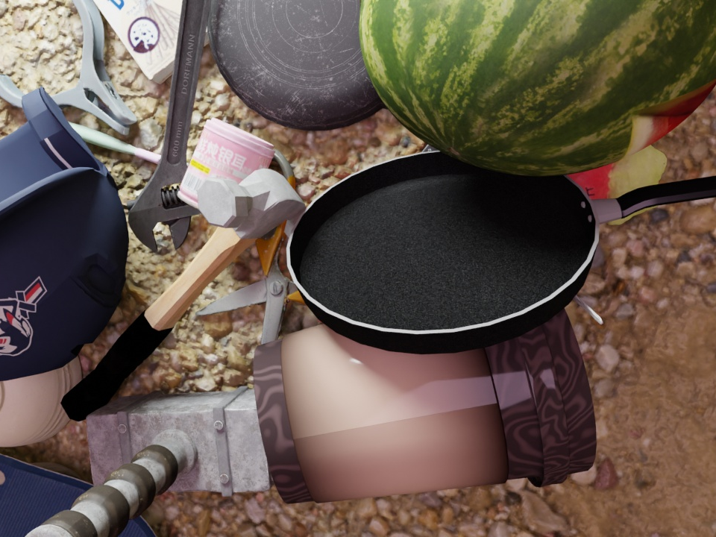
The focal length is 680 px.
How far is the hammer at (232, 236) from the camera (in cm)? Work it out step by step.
Edge pixels: (61, 406), (292, 189)
True size parallel to the image plane: about 28.6 cm
Size in pixels = sqrt((292 - 61)^2 + (406 - 189)^2) = 317 px
Distance = focal length * true size / size in pixels = 680 * 28.6 / 317 = 61.4 cm
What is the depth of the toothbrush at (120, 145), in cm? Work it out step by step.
Edge pixels: (72, 127), (160, 158)
True size parallel to the image plane: about 9.3 cm
Size in pixels = sqrt((160 - 72)^2 + (158 - 127)^2) = 93 px
Distance = focal length * true size / size in pixels = 680 * 9.3 / 93 = 68.0 cm
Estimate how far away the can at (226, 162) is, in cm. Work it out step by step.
Edge pixels: (233, 125), (197, 208)
True size parallel to the image plane: about 8.1 cm
Size in pixels = sqrt((233 - 197)^2 + (208 - 125)^2) = 90 px
Distance = focal length * true size / size in pixels = 680 * 8.1 / 90 = 61.2 cm
